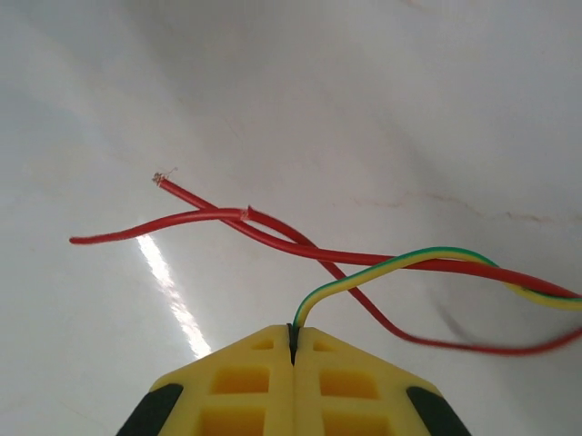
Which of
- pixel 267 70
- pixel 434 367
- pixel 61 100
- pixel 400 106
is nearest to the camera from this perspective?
pixel 434 367

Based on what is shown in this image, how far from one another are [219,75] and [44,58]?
0.460 ft

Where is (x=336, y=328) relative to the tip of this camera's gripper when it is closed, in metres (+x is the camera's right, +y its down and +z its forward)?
(0.023, 0.022, 0.086)

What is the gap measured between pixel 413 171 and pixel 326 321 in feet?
0.288

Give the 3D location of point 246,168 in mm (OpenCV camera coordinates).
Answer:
(-24, -28, 203)

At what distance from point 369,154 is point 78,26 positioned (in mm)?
224

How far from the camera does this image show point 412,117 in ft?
0.606

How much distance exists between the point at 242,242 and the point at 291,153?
0.186ft

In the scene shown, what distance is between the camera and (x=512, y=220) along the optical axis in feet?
0.548

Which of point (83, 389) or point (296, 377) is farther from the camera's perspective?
point (83, 389)

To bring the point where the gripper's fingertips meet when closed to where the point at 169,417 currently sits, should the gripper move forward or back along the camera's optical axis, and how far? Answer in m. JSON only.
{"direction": "back", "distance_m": 0.038}

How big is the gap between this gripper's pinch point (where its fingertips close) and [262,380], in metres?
0.023

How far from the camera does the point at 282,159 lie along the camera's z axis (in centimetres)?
19.9

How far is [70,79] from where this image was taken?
0.244m

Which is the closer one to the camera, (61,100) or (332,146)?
(332,146)

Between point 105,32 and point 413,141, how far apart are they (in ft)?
0.713

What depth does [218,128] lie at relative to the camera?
0.693 feet

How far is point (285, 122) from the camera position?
201mm

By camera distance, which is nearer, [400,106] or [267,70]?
[400,106]

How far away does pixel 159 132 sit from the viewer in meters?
0.221

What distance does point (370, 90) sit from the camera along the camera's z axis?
0.192m

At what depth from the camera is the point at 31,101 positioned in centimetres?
25.0

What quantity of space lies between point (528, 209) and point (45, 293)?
0.916ft

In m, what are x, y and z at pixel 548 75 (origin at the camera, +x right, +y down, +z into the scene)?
(0.126, -0.069, 0.172)

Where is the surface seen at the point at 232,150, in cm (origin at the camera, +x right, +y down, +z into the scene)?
(-3.3, -3.9, 20.7)

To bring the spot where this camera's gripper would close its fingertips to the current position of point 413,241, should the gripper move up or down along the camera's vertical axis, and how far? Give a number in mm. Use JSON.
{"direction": "up", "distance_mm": 22}

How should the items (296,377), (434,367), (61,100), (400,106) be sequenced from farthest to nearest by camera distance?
1. (61,100)
2. (400,106)
3. (434,367)
4. (296,377)
